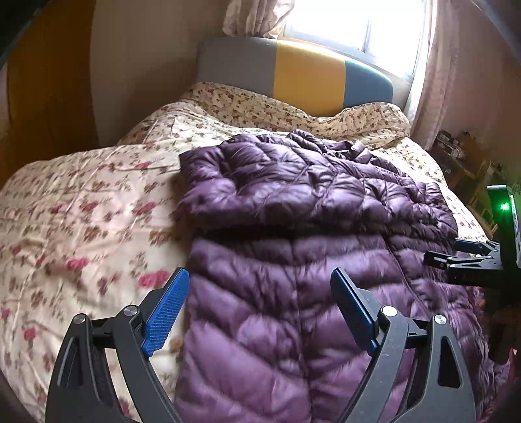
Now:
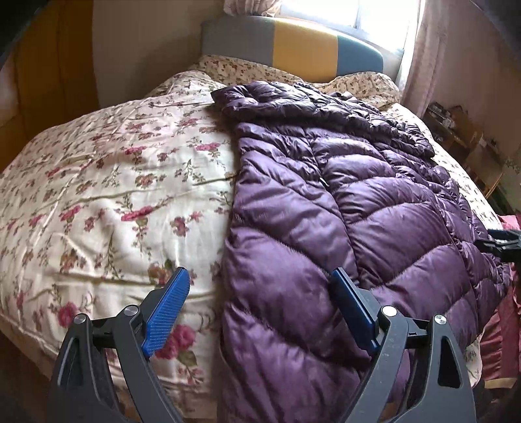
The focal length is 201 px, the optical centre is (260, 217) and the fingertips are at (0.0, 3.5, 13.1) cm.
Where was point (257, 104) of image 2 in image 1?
[225, 203]
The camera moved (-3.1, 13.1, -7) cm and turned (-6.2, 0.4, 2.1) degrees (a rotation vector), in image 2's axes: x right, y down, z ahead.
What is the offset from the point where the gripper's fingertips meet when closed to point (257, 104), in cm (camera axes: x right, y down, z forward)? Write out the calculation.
Match in image 1: (225, 203)
Lens distortion: too large to triangulate
Depth by eye ~ 25.6 cm
Right of the camera ~ -0.6 cm
Down from the camera ~ -16.2 cm
From the fingertips = (right, down, depth) - fingertips = (-0.6, -16.2, 25.6) - (0.0, 3.5, 13.1) = (-0.6, -19.7, 12.5) cm
Between the fingers? no
